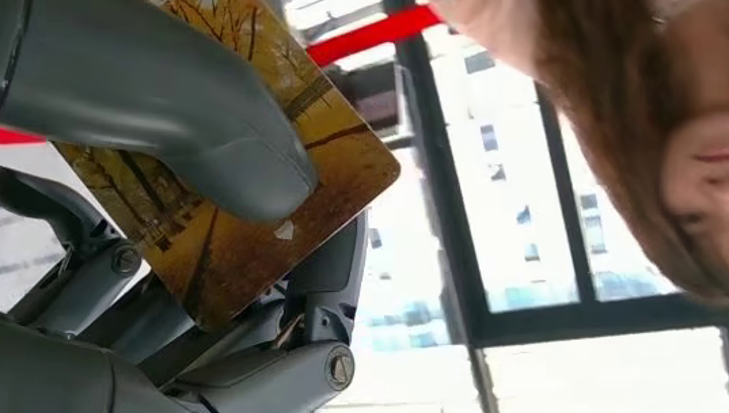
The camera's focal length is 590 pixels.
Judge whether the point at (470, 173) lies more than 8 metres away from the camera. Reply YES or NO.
NO
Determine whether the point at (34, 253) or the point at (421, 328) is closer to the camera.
the point at (34, 253)
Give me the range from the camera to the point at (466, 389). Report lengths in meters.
4.07 metres
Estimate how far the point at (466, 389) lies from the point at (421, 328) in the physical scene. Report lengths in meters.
0.51 metres
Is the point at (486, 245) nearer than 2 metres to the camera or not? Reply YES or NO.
NO
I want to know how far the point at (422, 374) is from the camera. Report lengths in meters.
4.16 metres
